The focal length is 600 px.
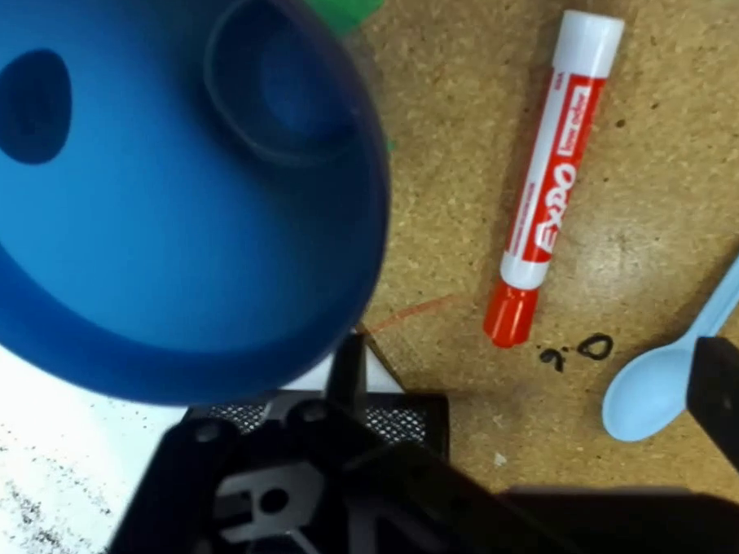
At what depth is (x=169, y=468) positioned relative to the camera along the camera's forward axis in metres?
0.10

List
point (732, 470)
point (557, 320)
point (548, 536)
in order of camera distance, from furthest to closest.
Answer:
1. point (732, 470)
2. point (557, 320)
3. point (548, 536)

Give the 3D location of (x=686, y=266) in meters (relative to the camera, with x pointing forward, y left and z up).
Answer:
(0.218, -0.120, 0.004)

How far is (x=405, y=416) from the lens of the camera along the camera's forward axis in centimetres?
24.9

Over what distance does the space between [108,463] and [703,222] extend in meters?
0.28

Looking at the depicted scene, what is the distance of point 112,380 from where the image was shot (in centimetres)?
13.5

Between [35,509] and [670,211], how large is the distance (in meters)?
0.33

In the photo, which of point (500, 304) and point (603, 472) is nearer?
point (500, 304)

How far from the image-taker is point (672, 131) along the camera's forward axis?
19.7cm

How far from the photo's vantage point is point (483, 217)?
0.22 m

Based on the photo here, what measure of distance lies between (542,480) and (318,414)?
0.20 m

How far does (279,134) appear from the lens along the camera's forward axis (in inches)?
7.90

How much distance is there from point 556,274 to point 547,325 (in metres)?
0.02

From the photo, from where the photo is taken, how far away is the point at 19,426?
0.961ft

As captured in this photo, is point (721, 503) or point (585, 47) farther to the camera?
point (585, 47)

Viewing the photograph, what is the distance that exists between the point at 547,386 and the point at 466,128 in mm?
116

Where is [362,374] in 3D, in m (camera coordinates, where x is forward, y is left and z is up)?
(0.136, 0.002, -0.022)

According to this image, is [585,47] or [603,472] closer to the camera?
[585,47]

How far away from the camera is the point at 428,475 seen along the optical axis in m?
0.09

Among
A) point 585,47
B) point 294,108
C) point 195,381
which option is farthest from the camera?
point 294,108

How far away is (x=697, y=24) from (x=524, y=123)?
0.06 metres

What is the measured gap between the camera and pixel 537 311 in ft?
0.77

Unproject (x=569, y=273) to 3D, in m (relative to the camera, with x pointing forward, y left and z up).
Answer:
(0.225, -0.077, 0.001)
